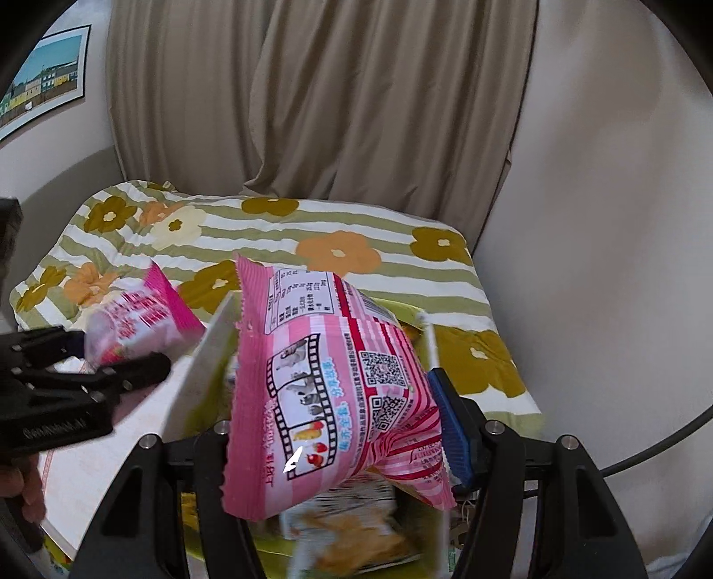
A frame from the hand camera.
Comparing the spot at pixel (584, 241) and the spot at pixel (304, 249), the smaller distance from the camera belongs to the spot at pixel (584, 241).
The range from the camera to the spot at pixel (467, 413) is 8.4cm.
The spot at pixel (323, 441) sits 7.2cm from the camera.
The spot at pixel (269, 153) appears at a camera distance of 109.2cm.
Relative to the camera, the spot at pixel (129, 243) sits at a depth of 85.9cm.
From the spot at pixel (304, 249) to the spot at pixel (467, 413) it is 89.5cm.
